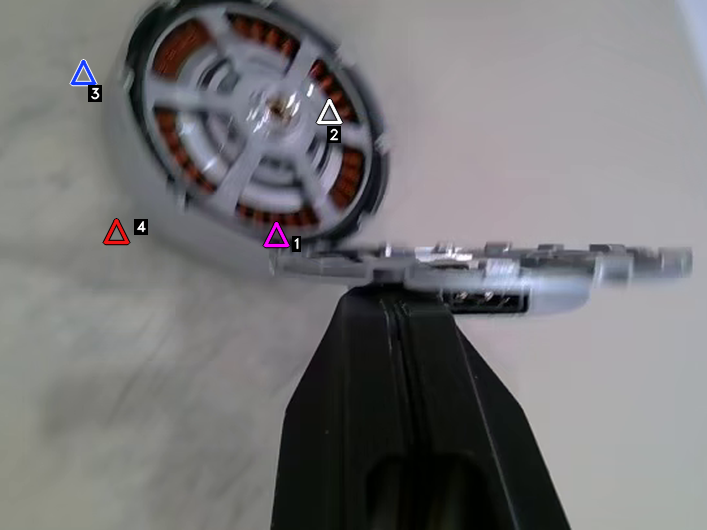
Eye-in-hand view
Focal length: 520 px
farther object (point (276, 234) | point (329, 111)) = point (329, 111)
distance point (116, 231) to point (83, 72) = 5.2 centimeters
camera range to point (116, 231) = 14.7 centimeters
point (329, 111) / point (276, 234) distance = 5.3 centimeters
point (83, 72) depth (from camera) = 15.3 centimeters
